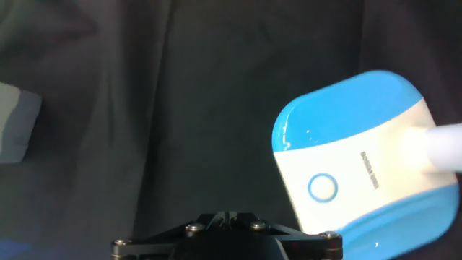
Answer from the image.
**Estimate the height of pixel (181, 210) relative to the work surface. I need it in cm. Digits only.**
0.0

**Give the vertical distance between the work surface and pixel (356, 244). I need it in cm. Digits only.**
2.3

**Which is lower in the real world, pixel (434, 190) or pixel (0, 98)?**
pixel (434, 190)

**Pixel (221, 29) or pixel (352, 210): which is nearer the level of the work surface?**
pixel (221, 29)

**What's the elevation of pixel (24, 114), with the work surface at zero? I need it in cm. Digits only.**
2.5

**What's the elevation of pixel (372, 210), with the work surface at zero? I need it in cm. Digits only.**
3.2

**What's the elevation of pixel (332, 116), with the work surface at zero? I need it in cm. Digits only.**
2.6

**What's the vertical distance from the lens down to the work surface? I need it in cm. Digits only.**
33.1

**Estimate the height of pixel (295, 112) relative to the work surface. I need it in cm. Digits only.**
1.9

